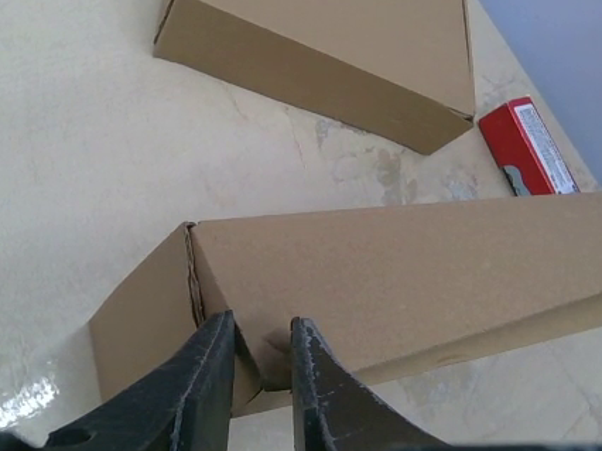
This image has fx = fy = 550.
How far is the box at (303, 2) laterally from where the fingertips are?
About 1.9 centimeters right, I think.

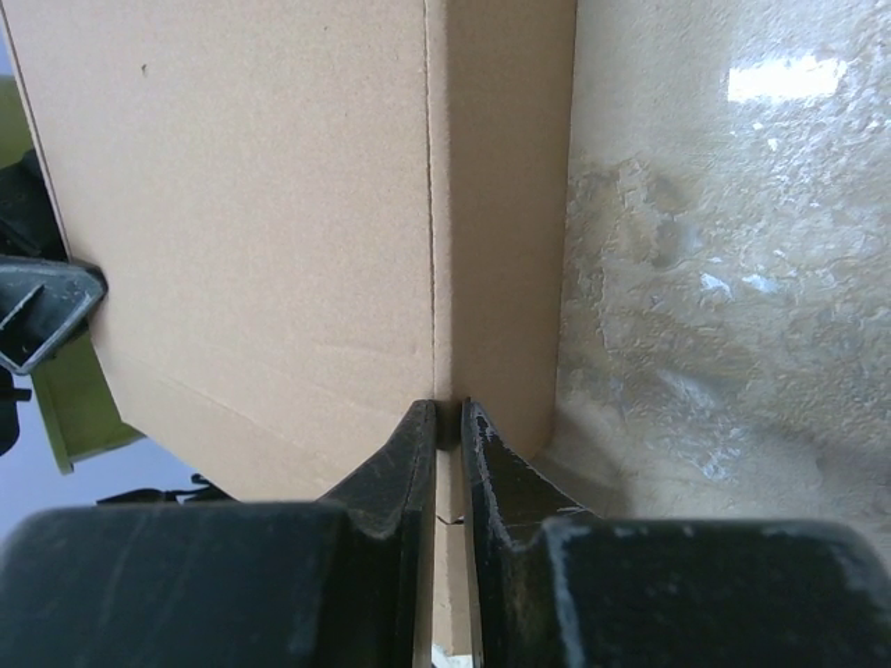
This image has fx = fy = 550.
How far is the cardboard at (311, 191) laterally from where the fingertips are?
About 3.9 centimeters left, I think.

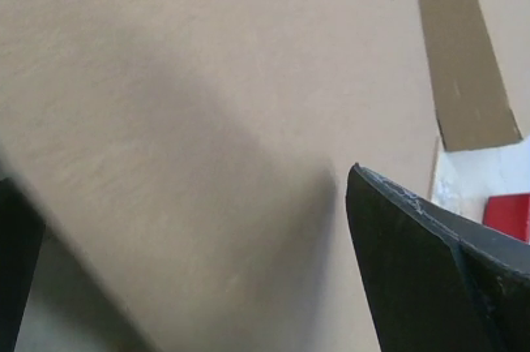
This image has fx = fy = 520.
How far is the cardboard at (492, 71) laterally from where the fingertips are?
About 24.8 centimeters right, I think.

